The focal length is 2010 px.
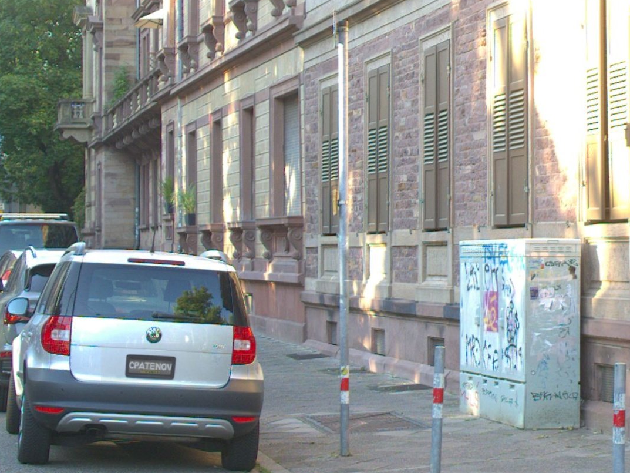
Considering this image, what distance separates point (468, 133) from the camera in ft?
70.4

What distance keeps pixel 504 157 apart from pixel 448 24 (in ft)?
9.17

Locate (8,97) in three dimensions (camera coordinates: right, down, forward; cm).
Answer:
(-1138, -514, 7527)

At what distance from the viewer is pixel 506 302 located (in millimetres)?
17904

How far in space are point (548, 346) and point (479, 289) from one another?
4.17 meters

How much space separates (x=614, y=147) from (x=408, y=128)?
7.78m

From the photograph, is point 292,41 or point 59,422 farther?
point 292,41

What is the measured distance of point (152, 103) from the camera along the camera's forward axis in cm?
5429

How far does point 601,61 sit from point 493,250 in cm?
227

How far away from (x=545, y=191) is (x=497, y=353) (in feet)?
5.47

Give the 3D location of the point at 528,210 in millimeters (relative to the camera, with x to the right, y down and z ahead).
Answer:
(2059, -252, 19325)

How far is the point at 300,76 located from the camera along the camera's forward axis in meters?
31.0

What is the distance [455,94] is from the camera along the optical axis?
72.6 ft

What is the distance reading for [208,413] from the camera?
14.6 meters

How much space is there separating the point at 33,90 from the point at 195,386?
202 feet

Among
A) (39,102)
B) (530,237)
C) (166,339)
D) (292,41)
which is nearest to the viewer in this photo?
(166,339)

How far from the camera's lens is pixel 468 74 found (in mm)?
21476

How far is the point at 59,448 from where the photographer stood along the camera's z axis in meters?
14.9

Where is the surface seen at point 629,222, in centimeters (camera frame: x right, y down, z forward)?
(261, -12, 1662)

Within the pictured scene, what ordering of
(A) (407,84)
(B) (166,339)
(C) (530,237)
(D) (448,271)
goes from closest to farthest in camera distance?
1. (B) (166,339)
2. (C) (530,237)
3. (D) (448,271)
4. (A) (407,84)

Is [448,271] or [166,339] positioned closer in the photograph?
[166,339]

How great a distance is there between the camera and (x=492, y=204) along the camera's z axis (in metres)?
20.7

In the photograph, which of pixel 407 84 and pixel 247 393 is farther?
pixel 407 84
